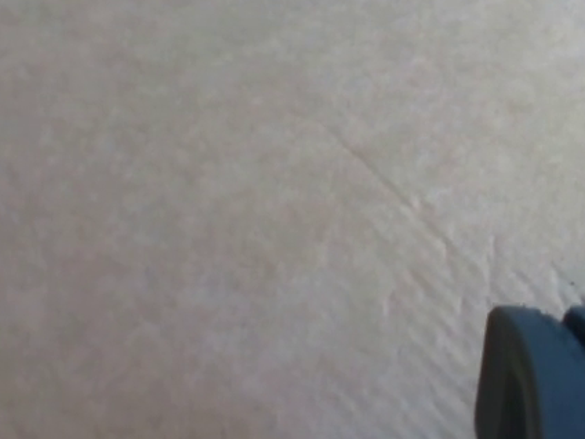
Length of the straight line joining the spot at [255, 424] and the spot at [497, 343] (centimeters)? Looks like 4 centimeters.
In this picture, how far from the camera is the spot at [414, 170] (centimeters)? About 18 centimeters from the camera.
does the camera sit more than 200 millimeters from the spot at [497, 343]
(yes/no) No.
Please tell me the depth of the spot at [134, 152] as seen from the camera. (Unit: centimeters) It's 16 centimeters away.
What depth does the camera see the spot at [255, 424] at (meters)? Looks like 0.14 meters.
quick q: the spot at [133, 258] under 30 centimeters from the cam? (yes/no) Yes.
